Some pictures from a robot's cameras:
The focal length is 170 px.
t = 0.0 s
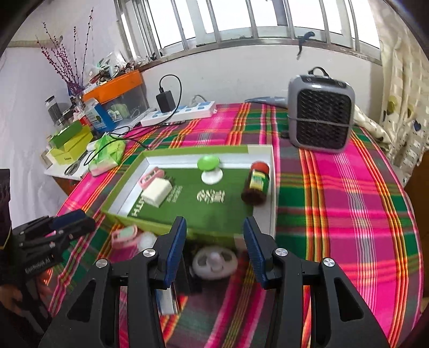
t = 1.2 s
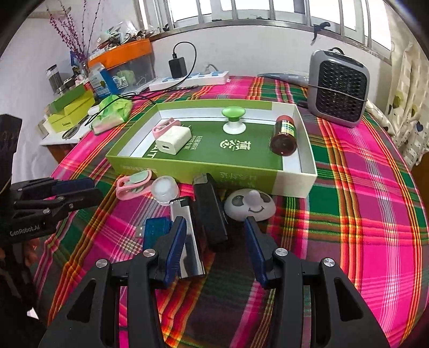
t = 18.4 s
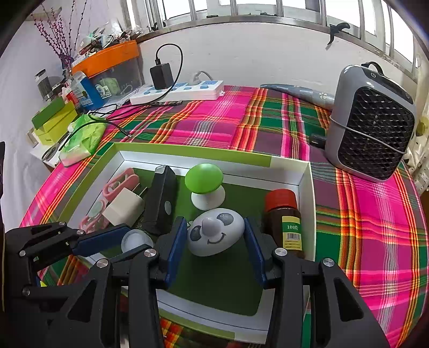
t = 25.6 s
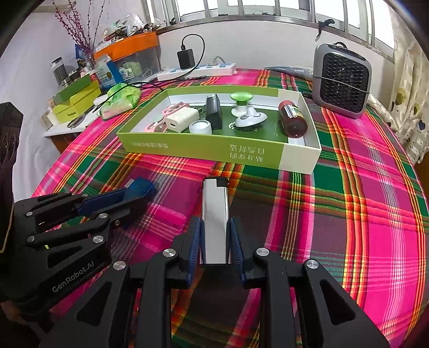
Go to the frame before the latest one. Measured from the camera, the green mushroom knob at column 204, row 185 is 13.6cm away.
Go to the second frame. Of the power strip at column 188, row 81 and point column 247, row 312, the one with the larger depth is the power strip at column 188, row 81.
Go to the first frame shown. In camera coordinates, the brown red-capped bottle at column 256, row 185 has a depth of 18.8cm.
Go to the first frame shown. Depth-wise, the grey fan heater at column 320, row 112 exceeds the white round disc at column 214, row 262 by 5.7cm.
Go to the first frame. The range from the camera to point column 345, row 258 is 12.3cm.
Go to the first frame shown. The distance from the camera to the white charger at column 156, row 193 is 22.9cm.
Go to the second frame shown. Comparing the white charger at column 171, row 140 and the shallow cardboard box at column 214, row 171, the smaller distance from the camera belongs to the shallow cardboard box.
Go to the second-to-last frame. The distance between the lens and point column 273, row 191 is 12.9cm.
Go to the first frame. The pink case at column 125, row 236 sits 18.3cm from the camera.
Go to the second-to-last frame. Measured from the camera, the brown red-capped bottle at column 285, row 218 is 10.5cm away.
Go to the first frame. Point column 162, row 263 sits 7.2cm from the camera.
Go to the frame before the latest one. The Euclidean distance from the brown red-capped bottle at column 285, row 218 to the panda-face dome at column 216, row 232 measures 4.9cm.
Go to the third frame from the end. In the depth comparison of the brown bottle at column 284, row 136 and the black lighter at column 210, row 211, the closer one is the black lighter.
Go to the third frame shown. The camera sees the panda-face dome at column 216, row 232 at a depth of 10.6cm.
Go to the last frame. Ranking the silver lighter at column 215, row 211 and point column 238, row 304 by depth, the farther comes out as the silver lighter at column 215, row 211.
